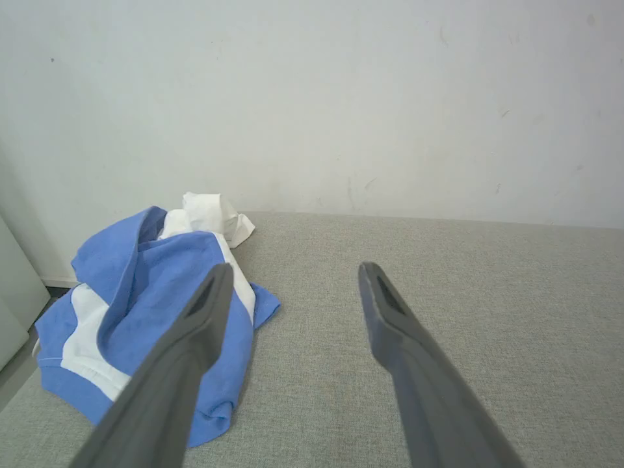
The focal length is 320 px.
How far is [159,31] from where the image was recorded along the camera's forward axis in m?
0.491

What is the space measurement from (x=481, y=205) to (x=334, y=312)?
44.6cm

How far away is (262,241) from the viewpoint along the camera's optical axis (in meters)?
0.410

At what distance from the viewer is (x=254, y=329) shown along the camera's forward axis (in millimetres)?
279

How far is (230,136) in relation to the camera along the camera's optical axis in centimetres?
57.9

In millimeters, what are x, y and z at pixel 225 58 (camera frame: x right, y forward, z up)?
(-139, 505, 282)

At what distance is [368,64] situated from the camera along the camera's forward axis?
0.489 m

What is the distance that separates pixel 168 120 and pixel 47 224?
454 millimetres

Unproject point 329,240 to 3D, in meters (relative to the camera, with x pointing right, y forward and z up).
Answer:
(0.021, 0.402, -0.009)

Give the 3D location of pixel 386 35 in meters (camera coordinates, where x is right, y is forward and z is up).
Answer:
(0.109, 0.465, 0.293)

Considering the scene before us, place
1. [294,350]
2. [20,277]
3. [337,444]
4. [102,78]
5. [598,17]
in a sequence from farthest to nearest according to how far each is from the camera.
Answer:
[20,277], [102,78], [598,17], [294,350], [337,444]

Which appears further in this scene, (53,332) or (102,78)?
(102,78)

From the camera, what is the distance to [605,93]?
474mm

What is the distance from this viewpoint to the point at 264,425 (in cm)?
21.7

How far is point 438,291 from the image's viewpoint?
313 millimetres

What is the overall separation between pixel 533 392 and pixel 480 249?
0.607 ft

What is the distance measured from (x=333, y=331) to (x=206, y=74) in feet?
1.533

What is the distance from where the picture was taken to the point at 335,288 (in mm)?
321

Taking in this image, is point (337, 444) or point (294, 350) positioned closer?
point (337, 444)

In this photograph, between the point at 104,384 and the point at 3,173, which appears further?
the point at 3,173

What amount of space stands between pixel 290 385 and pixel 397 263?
7.03 inches

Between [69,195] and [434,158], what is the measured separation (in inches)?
30.11

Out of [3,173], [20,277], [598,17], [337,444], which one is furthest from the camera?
[20,277]
